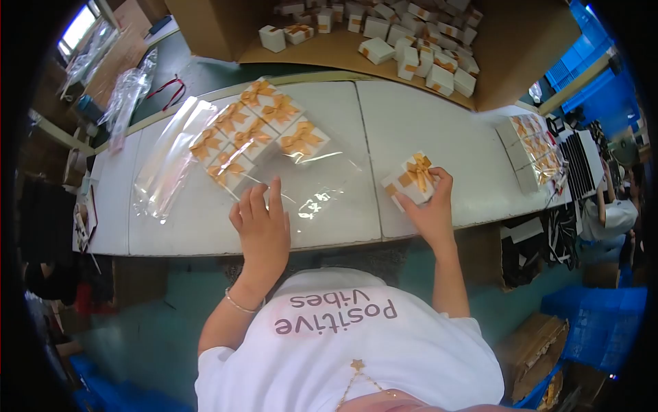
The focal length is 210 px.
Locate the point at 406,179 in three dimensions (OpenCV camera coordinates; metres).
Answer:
(0.112, -0.048, 0.323)

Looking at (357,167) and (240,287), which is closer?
(240,287)

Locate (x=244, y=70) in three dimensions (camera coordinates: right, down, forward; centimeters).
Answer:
(-26.5, -39.9, 46.8)

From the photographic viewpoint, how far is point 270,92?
36.1 cm

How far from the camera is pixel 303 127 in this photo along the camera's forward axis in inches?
13.75

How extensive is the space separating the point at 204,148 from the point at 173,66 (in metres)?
0.594

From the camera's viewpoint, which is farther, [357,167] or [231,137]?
[357,167]

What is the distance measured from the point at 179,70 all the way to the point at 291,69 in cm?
47.8

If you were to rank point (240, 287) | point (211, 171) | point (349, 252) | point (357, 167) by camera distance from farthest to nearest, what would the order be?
point (349, 252) → point (357, 167) → point (211, 171) → point (240, 287)

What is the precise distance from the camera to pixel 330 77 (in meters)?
0.461

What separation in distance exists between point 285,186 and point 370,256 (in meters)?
0.327

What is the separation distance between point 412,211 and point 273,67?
511mm

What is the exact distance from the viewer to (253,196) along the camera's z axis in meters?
0.264

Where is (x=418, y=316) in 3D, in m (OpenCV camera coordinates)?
(0.114, 0.148, 0.250)

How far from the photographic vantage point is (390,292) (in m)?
0.287

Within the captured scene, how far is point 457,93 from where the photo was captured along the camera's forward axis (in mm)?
455

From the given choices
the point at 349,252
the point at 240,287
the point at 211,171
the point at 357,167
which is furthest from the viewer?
the point at 349,252

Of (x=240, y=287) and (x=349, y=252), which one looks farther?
(x=349, y=252)

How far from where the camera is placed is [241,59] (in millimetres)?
457

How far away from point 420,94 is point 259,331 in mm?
620

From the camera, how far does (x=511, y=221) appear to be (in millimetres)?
701

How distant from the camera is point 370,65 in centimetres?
46.0

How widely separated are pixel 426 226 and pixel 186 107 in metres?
0.656
